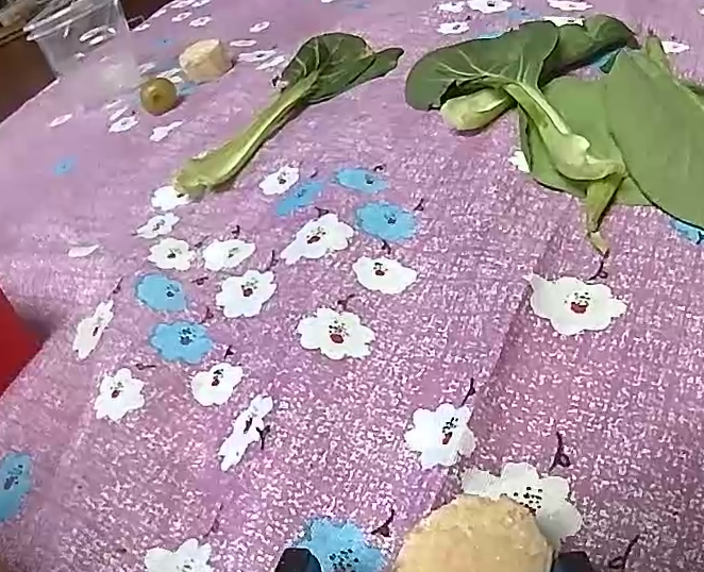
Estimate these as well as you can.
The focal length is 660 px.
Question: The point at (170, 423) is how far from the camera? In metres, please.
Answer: That's 0.178m.

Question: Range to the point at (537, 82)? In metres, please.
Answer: 0.262m, roughly.

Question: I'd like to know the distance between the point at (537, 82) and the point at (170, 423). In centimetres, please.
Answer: Roughly 19.8cm in a straight line.

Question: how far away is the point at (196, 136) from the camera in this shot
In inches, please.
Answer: 13.2in from the camera.

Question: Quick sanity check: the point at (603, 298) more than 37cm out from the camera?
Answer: nope

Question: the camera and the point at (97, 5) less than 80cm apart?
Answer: yep

